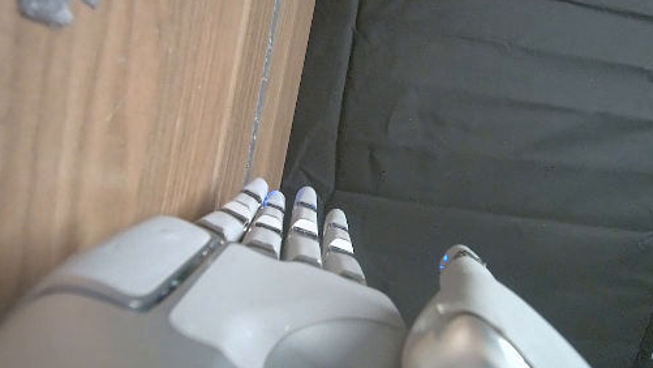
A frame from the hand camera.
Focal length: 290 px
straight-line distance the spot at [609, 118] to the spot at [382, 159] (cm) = 42.1
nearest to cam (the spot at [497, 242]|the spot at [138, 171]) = spot at [138, 171]
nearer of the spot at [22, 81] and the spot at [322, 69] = spot at [22, 81]
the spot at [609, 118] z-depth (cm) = 52.8
